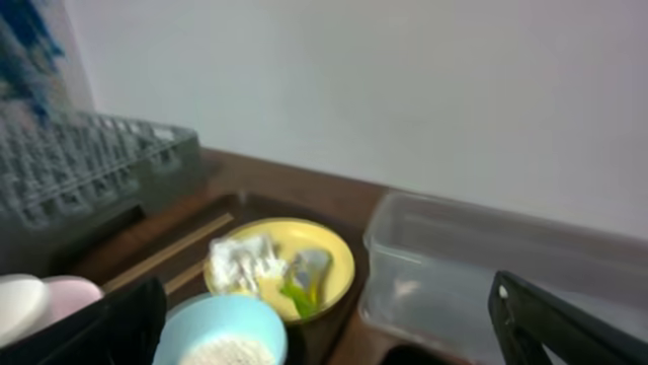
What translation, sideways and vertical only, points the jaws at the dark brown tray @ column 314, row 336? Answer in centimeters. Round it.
1 centimetre to the left; 22 centimetres down

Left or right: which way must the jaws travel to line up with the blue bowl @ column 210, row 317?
Left

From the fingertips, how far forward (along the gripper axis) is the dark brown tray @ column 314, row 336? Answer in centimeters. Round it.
Roughly 17 centimetres

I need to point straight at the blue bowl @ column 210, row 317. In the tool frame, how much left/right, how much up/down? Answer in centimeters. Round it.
11 centimetres to the left, 19 centimetres down

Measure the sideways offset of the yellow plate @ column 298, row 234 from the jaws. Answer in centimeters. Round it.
4 centimetres to the left

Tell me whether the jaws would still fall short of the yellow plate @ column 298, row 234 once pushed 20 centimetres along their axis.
Yes

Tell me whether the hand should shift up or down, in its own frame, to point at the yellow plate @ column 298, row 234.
Down

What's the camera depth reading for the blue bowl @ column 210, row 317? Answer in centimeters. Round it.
Roughly 33 centimetres

